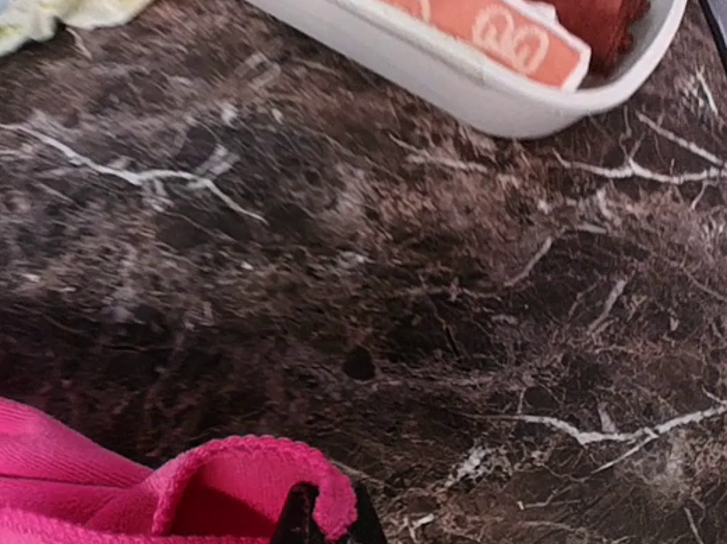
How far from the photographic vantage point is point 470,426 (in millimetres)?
234

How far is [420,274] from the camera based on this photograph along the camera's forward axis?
25.3 centimetres

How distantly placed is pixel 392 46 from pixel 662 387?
24.4cm

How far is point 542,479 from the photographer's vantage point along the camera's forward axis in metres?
0.227

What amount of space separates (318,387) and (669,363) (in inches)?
8.16

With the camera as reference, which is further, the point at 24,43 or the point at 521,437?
the point at 24,43

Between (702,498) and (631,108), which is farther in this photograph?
(631,108)

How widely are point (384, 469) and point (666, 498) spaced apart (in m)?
0.174

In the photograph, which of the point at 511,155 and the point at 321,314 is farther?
the point at 511,155

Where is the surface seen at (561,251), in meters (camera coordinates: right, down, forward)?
(0.114, -0.011, 0.260)

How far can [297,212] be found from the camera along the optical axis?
259mm

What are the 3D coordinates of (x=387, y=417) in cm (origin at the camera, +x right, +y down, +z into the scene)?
(1.3, 7.3, 23.3)

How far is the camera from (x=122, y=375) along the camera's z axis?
9.09 inches

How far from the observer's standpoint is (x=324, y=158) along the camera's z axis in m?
0.269

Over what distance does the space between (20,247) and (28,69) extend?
0.154 metres

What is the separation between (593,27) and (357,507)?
292 millimetres

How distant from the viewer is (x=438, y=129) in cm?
27.7

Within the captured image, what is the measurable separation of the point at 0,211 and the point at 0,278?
48 millimetres

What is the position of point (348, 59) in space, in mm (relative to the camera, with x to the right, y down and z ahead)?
(-8, -138, 289)

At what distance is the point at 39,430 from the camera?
0.155 m

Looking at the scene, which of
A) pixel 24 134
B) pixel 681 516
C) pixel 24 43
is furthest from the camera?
pixel 24 43

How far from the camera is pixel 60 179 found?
0.850ft

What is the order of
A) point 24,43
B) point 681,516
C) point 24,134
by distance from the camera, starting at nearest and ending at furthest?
point 681,516 → point 24,134 → point 24,43
